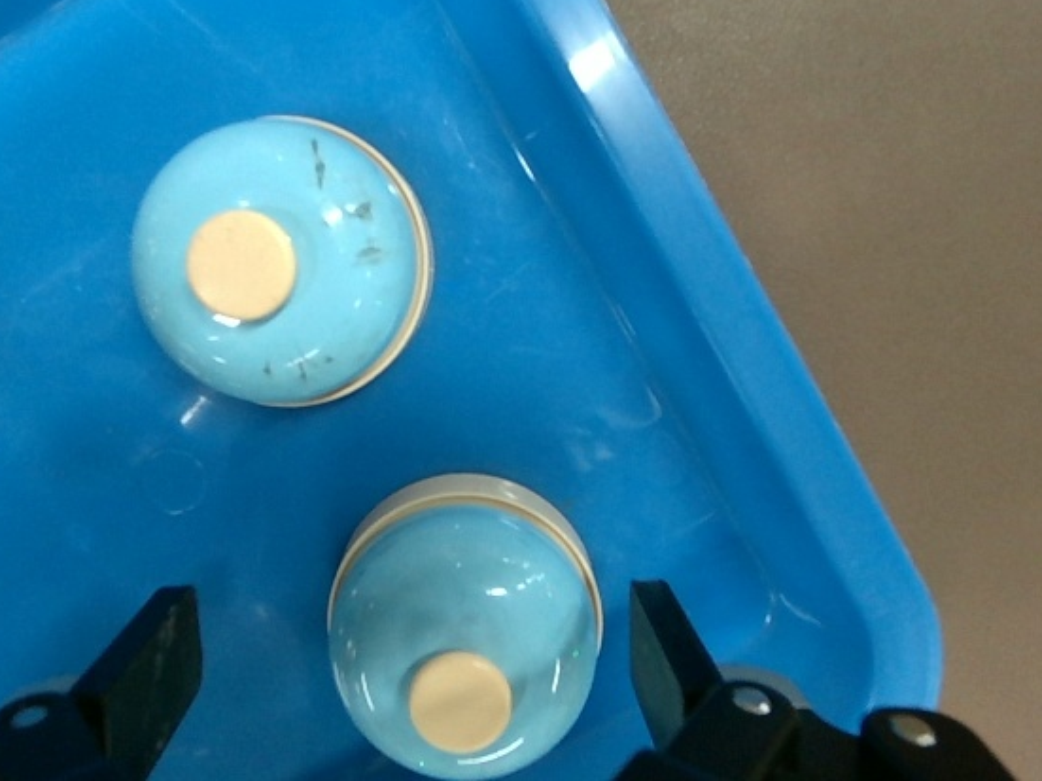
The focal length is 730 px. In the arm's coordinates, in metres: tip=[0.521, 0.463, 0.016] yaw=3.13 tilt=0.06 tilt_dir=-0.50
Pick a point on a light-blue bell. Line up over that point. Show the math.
Light-blue bell: pixel (462, 640)
Spot straight below the gripper: (414, 596)
Gap right in the image ~ 0.012 m
Gap up in the image ~ 0.002 m
Image right, in the arm's axes = (cos(yaw), sin(yaw)) = (cos(3.13), sin(3.13)) = (-1.000, 0.012)
Image up, in the arm's axes = (-sin(yaw), cos(yaw)) = (-0.012, -1.000)
Move = gap right * image right + gap up * image up = 0.012 * (-1.000, 0.012) + 0.002 * (-0.012, -1.000) = (-0.012, -0.002) m
New position = tip + move = (0.521, 0.463) + (-0.012, -0.002) = (0.509, 0.461) m
Length of the move = sqrt((-0.012)**2 + (-0.002)**2) = 0.012 m
Lined up to begin with (within 0.02 m)? 0.012 < 0.02, so yes
